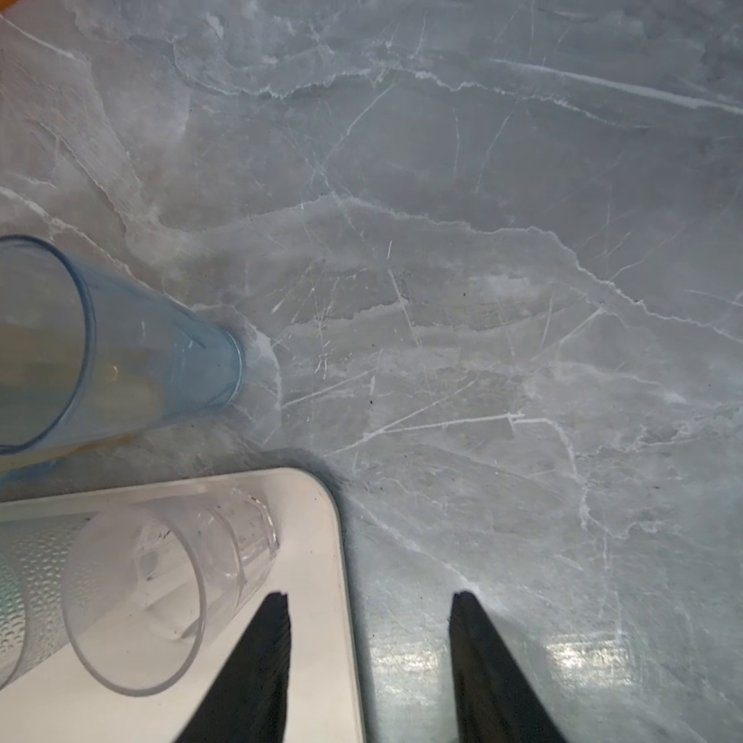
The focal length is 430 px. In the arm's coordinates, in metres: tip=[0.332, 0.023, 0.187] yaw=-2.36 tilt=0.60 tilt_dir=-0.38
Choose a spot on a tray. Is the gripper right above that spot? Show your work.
Tray: pixel (53, 721)
Going straight down, the gripper lands at: (448, 481)
Offset right in the picture ≈ -0.295 m
Offset up in the picture ≈ -0.178 m
Picture right, in the arm's axes = (cos(yaw), sin(yaw)) = (cos(-2.36), sin(-2.36)) = (-0.710, -0.704)
Picture up, in the arm's axes = (-sin(yaw), cos(yaw)) = (0.704, -0.710)
Move = offset right * picture right + offset up * picture up = -0.295 * (-0.710, -0.704) + (-0.178) * (0.704, -0.710) = (0.084, 0.334) m
Target = tip + move = (0.332, 0.023) + (0.084, 0.334) = (0.416, 0.357) m
Length of the move = sqrt(0.084^2 + 0.334^2) = 0.344 m
Lined up (within 0.02 m)? 0.344 >= 0.02, so no
